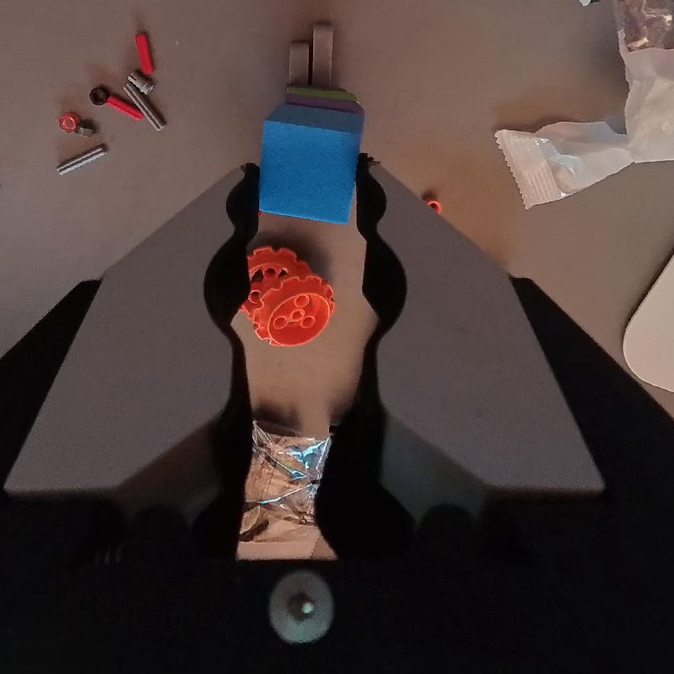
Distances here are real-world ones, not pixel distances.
pixel column 585, row 269–pixel column 229, row 251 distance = 23.0 cm
est. distance pixel column 169, row 178 to pixel column 606, row 518 = 22.4 cm
3D dist pixel column 495, row 30 to pixel column 329, row 139 = 13.6 cm
measured depth of pixel column 282, row 392 = 30.8 cm
pixel column 169, row 178 distance to camera = 24.2 cm
pixel column 495, row 30 range from camera = 21.6 cm
pixel column 229, row 251 distance from lens = 9.8 cm
